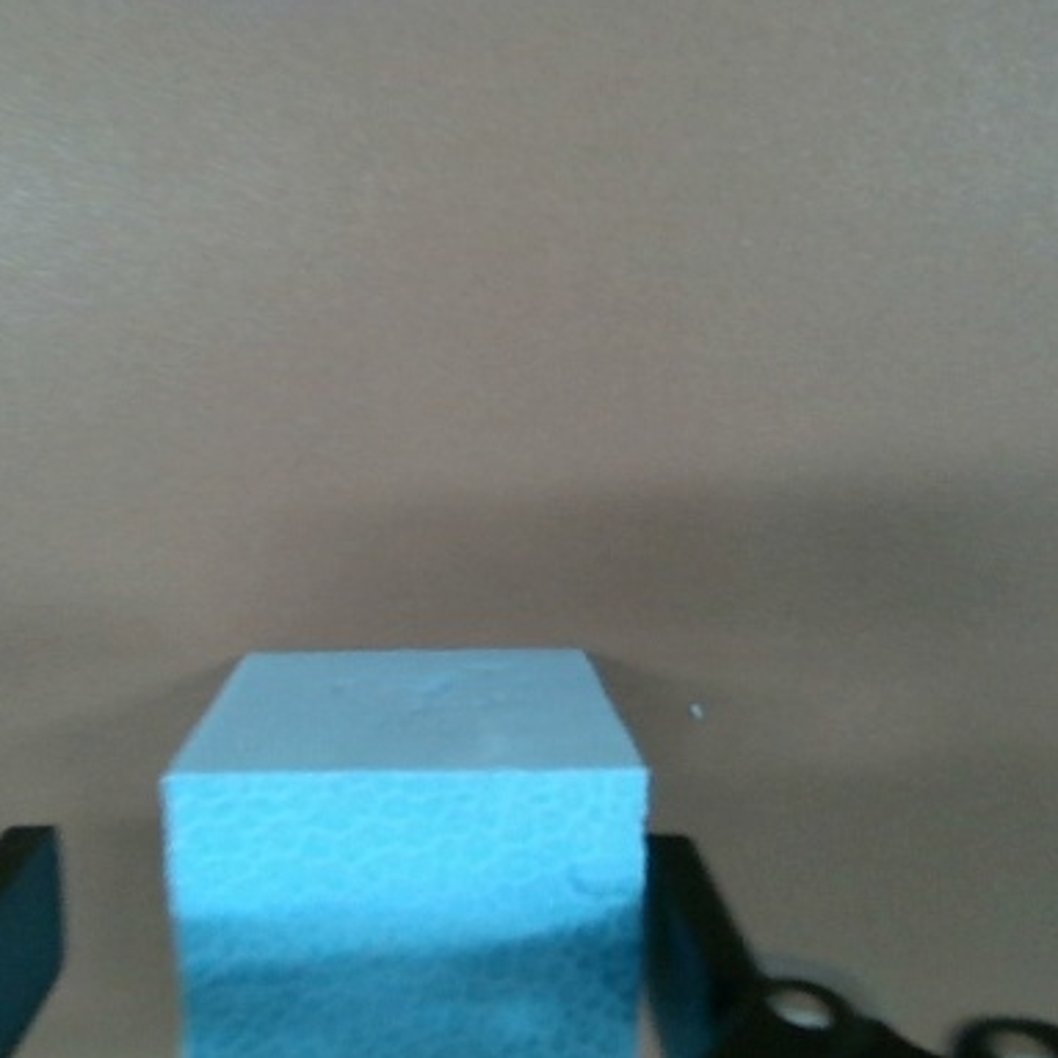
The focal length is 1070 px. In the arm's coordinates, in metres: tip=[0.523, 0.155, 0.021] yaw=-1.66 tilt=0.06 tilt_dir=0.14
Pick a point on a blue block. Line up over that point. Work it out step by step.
Blue block: at (401, 871)
Where the gripper would land: (359, 865)
Offset right in the image ≈ 0.009 m
Offset up in the image ≈ 0.016 m
Image right, in the arm's axes = (cos(yaw), sin(yaw)) = (cos(-1.66), sin(-1.66)) = (-0.089, -0.996)
Image up, in the arm's axes = (-sin(yaw), cos(yaw)) = (0.996, -0.089)
Move = offset right × image right + offset up × image up = 0.009 × (-0.089, -0.996) + 0.016 × (0.996, -0.089) = (0.015, -0.010) m
Target = tip + move = (0.523, 0.155) + (0.015, -0.010) = (0.538, 0.145) m
Length of the move = √(0.015² + (-0.010)²) = 0.018 m
Lined up already (within 0.02 m)? 0.018 < 0.02, so yes
